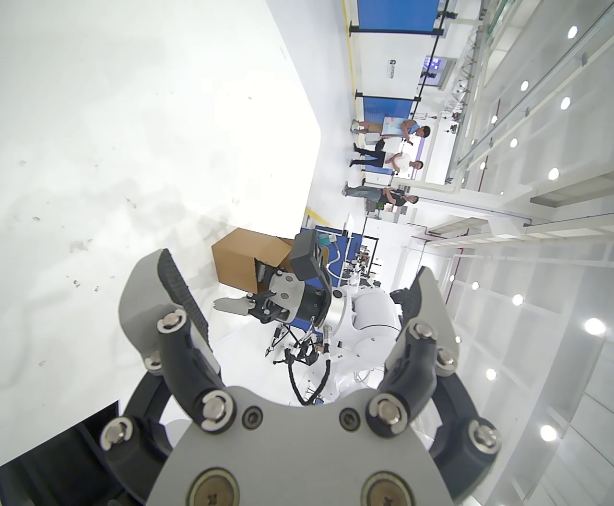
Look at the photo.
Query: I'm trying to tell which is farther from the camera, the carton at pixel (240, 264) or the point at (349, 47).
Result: point at (349, 47)
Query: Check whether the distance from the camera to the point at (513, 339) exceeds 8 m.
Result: nope
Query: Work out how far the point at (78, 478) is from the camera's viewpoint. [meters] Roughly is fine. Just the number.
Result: 0.4
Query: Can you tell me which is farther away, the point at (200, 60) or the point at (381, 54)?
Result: point at (381, 54)
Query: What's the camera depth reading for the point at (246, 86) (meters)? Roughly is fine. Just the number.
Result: 0.3
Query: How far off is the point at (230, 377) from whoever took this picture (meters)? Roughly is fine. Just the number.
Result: 2.2
